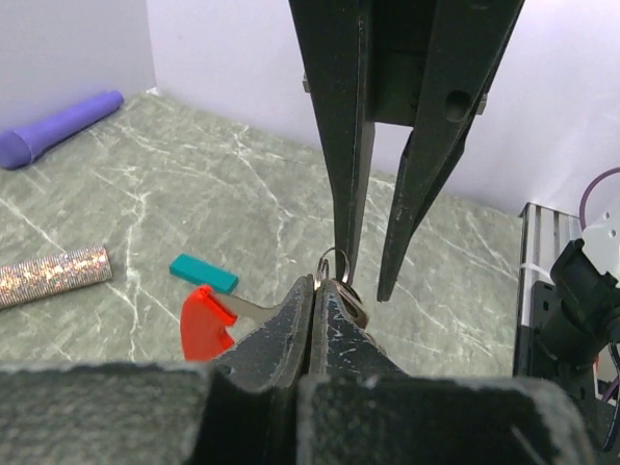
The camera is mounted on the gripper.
How far from the camera would you say point column 139, row 280 is? Reply in plain English.
The camera is 51.4 cm from point column 139, row 280.
How far from the camera would you say point column 438, row 84 is? Reply in plain English.
The camera is 12.9 cm from point column 438, row 84.
How far from the camera would you say point column 177, row 122 is? Reply in plain English.
The camera is 77.6 cm from point column 177, row 122.
How far from the camera would you say point column 465, row 310 is? Reply in plain English.
The camera is 53.5 cm from point column 465, row 310.
How far from the camera would you say point column 154, row 295 is? Reply in plain English.
The camera is 50.2 cm from point column 154, row 295.
How far from the camera would you say point column 274, row 180 is? Reply in plain English.
The camera is 68.4 cm from point column 274, row 180.
Could you estimate how far point column 258, row 146 is from the camera? Reply in plain English.
The depth is 75.2 cm.
